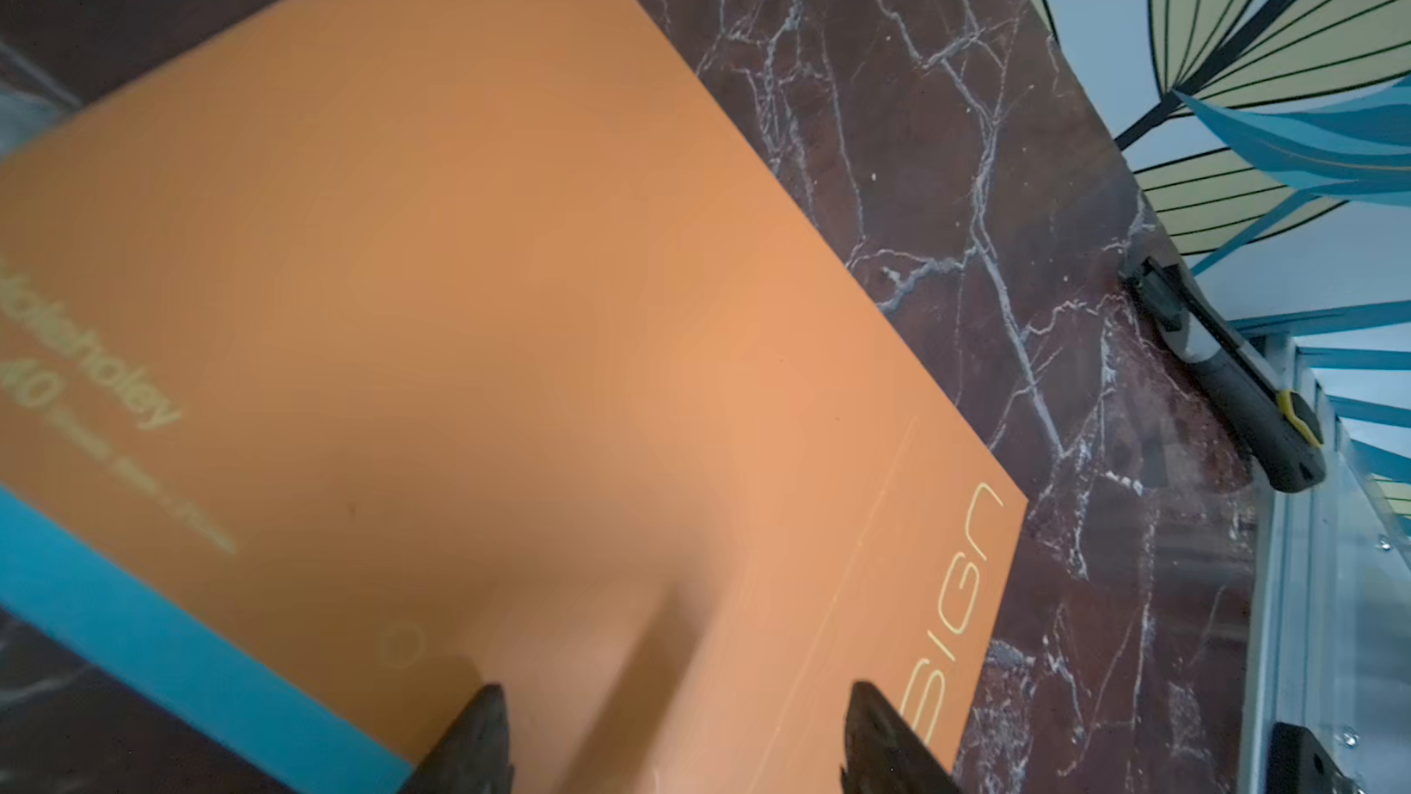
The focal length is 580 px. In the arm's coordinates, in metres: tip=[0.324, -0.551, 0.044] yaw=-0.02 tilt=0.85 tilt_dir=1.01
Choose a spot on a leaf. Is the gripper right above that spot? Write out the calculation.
Leaf: at (1327, 53)
Where the gripper would land: (622, 679)
Error right in the image ≈ 0.323 m
Error up in the image ≈ 0.225 m
Image right, in the arm's axes = (cos(yaw), sin(yaw)) = (cos(-0.02), sin(-0.02)) = (1.000, -0.020)
Image up, in the arm's axes = (-sin(yaw), cos(yaw)) = (0.020, 1.000)
Move = error right * image right + error up * image up = 0.323 * (1.000, -0.020) + 0.225 * (0.020, 1.000) = (0.328, 0.219) m
New position = tip + move = (0.324, -0.551) + (0.328, 0.219) = (0.652, -0.332) m
Length of the move = sqrt(0.328^2 + 0.219^2) = 0.394 m
Lined up (within 0.02 m)? 0.394 >= 0.02, so no
